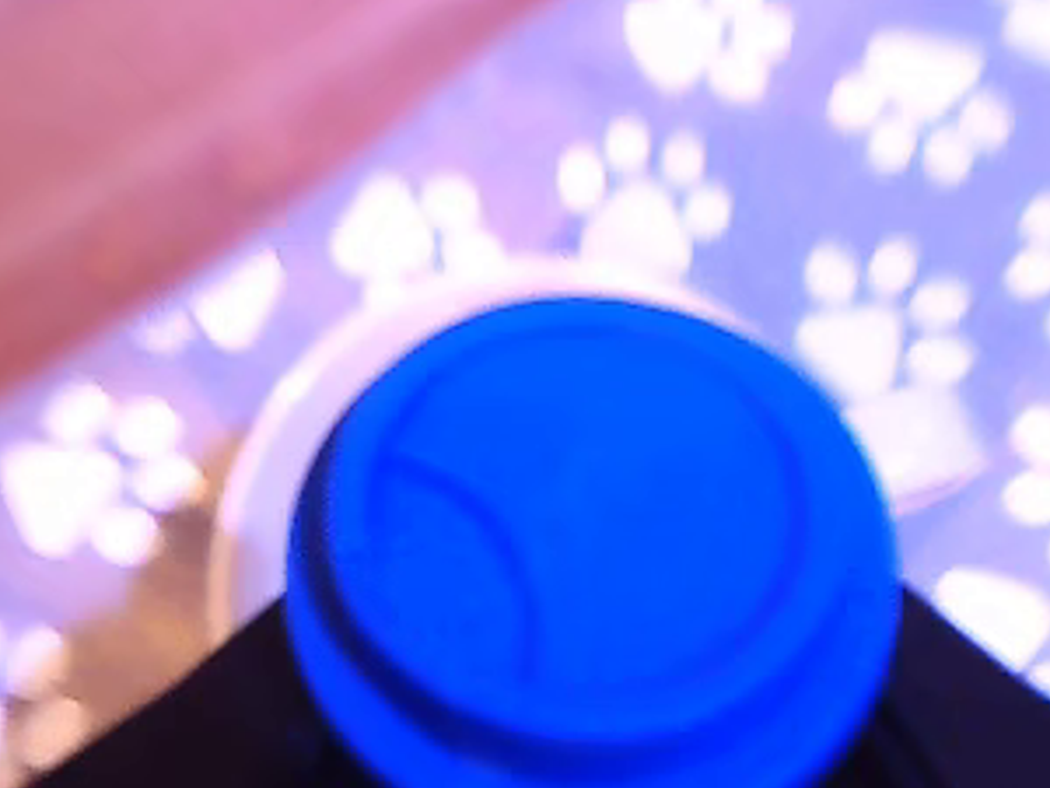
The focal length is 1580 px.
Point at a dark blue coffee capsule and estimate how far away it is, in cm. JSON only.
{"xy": [593, 576], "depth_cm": 8.4}
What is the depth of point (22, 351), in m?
0.28
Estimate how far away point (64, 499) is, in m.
0.27
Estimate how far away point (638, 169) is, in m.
0.30
